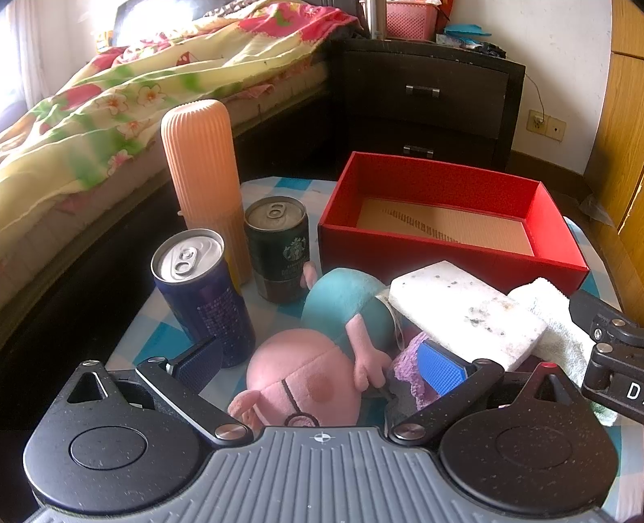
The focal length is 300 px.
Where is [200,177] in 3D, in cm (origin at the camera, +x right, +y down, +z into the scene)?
(-9.6, -6.7, 22.1)

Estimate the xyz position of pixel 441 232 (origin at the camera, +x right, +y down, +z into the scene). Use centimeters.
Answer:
(15.4, -3.8, 36.8)

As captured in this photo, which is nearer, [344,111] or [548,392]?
[548,392]

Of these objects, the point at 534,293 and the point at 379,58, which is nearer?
the point at 534,293

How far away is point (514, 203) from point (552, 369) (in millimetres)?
380

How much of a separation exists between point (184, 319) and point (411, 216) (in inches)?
12.34

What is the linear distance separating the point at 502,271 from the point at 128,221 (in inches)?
17.47

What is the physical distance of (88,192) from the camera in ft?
0.88

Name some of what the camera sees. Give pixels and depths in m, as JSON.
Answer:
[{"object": "pink pig plush", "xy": [306, 379], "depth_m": 0.166}]

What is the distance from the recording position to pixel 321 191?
454 millimetres

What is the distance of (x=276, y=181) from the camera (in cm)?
48.4

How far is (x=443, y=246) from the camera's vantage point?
9.88 inches

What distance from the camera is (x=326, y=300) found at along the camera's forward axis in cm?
21.1

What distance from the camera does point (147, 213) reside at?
367 mm

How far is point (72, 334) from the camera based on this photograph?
0.26m

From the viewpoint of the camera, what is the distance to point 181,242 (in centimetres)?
19.7
